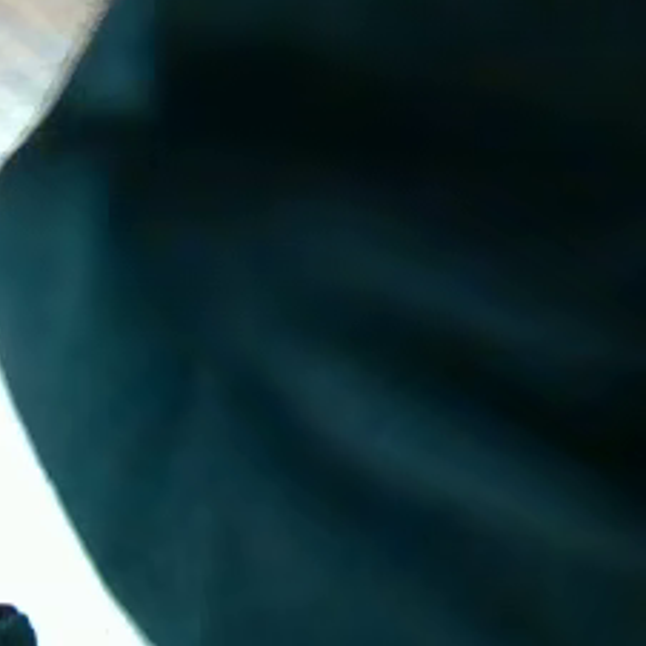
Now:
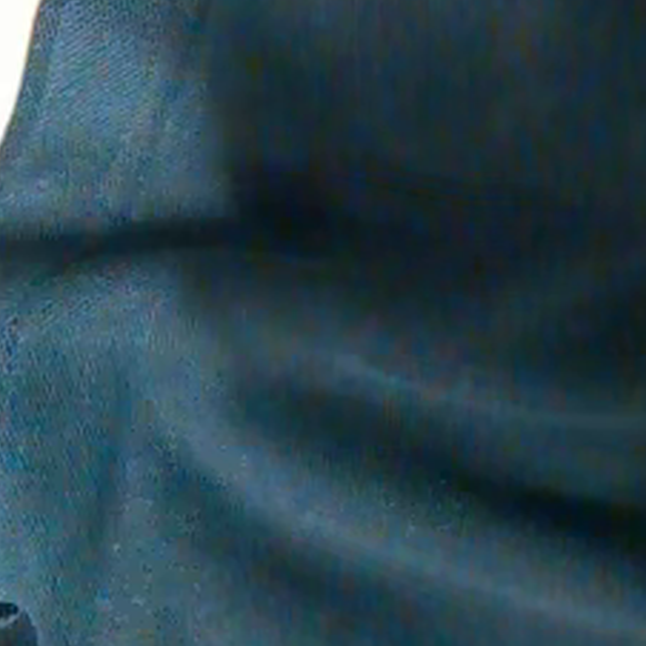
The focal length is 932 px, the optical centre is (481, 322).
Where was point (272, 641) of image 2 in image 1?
[326, 561]
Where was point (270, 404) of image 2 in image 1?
[349, 327]
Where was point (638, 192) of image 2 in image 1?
out of view
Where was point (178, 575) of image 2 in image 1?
[241, 490]
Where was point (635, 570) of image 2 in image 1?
out of view
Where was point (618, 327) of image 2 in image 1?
out of view
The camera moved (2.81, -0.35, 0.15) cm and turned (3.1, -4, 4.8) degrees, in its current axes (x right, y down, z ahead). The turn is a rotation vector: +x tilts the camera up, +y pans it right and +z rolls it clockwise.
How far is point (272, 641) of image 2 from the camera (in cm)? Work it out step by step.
Match in image 1: (326, 561)
Lens distortion: small
Without the rotation = (326, 561) rotated by (-3.1, 4, -4.8) degrees = (413, 623)
Parallax in x = 413 - 272 = 141 px
Pixels from centre = 413 - 481 = -68 px
Depth = (focal length · move right - pixels from centre · move ahead) / parallax = (932 · 2.81 - (-68) · 0.15) / 141 = (2618.92 - (-10.2)) / 141 = 2629.12 / 141 = 18.6 cm
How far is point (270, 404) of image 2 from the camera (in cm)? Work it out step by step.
Match in image 1: (349, 327)
Lens distortion: small
Without the rotation = (349, 327) rotated by (-3.1, 4, -4.8) degrees = (418, 385)
Parallax in x = 418 - 270 = 148 px
Pixels from centre = 418 - 481 = -63 px
Depth = (focal length · move right - pixels from centre · move ahead) / parallax = (932 · 2.81 - (-63) · 0.15) / 148 = (2618.92 - (-9.45)) / 148 = 2628.37 / 148 = 17.8 cm
